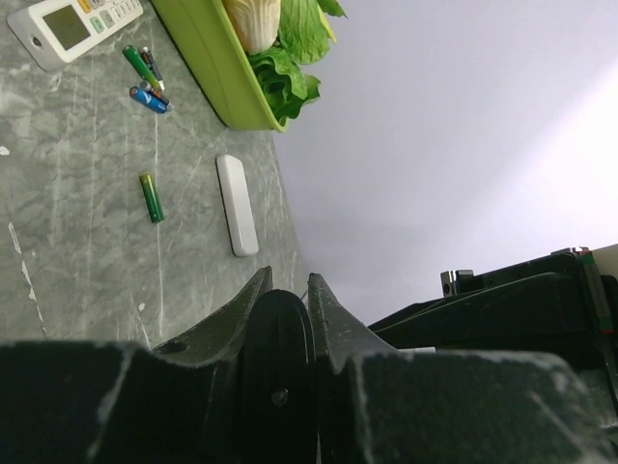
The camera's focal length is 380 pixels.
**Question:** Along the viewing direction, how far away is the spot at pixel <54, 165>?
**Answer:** Somewhere near 248 millimeters.

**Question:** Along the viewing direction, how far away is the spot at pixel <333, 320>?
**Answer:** Somewhere near 94 millimeters.

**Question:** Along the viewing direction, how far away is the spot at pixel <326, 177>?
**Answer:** Somewhere near 803 millimeters.

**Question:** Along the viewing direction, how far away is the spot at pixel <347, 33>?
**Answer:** Somewhere near 744 millimeters.

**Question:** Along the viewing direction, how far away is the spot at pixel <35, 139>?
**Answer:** Somewhere near 238 millimeters.

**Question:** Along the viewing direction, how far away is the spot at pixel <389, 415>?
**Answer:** Somewhere near 31 millimeters.

